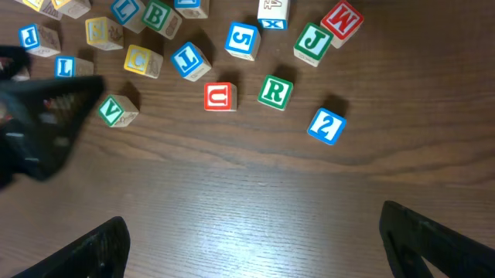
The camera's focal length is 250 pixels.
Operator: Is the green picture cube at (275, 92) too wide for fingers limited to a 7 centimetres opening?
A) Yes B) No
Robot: B
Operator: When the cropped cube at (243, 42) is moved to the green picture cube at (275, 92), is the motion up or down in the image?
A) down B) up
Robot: A
